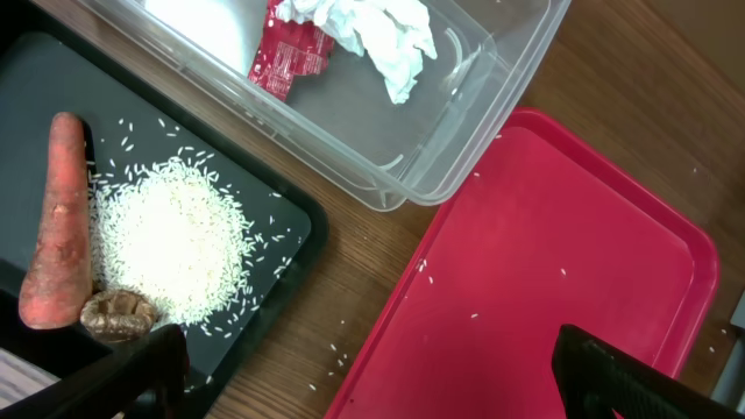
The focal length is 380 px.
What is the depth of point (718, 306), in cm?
40.3
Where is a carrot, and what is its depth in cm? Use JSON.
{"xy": [55, 289], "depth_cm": 23.9}
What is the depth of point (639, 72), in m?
0.38
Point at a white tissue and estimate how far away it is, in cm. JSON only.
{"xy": [381, 27], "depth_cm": 29.0}
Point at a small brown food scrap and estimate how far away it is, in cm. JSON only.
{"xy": [120, 315], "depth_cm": 25.4}
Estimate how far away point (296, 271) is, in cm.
30.3
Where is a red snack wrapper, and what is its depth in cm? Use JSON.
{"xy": [296, 45], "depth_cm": 28.4}
